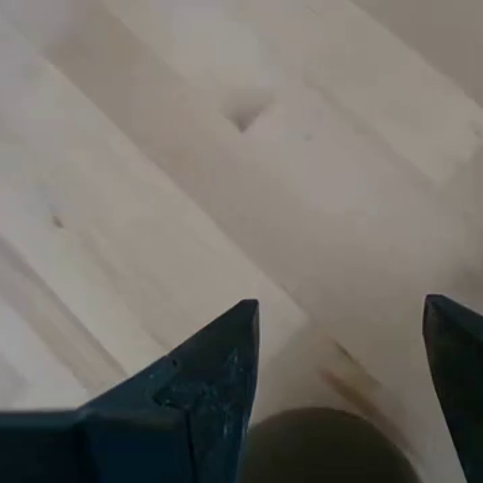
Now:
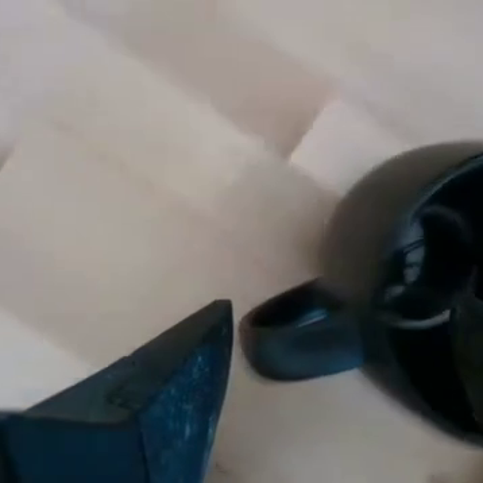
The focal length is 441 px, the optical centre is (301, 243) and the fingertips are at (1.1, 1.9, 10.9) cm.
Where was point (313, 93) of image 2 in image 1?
out of view
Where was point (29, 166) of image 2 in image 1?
[282, 120]
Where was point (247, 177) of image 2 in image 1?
out of view
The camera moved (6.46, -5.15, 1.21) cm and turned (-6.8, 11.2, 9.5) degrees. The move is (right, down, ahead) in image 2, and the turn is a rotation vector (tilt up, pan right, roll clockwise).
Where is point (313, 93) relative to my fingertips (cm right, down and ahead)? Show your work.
Same point in image 1: out of view, so can't triangulate
Depth ≈ 21.9 cm
Right of the camera = (x - centre x) * depth / focal length = (313 - 301) * 21.9 / 441 = 0.6 cm
Down from the camera = (y - centre y) * depth / focal length = (93 - 243) * 21.9 / 441 = -7.4 cm
Offset = (right, down, depth) - fingertips = (0.6, -7.4, 21.9) - (1.1, 1.9, 10.9) = (-0.5, -9.3, 11.0) cm
Would closing now pinch that exact spot? no
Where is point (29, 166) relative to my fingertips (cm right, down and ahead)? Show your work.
Same point in image 1: (282, 120)
Lens distortion: small
With the camera's turn undone = (282, 120) rotated by (6.8, -11.2, -9.5) degrees = (165, 69)
Parallax in x = 165 - 29 = 136 px
Pixels from centre = 165 - 301 = -136 px
Depth = (focal length * move right - pixels from centre * move ahead) / parallax = (441 * 6.46 - (-136) * 1.21) / 136 = (2848.86 - (-164.56)) / 136 = 3013.42 / 136 = 22.2 cm
Right of the camera ≈ -13.9 cm
Down from the camera ≈ -3.9 cm
Offset = (right, down, depth) - fingertips = (-13.9, -3.9, 22.2) - (1.1, 1.9, 10.9) = (-15.0, -5.8, 11.3) cm
Would closing now pinch that exact spot? no
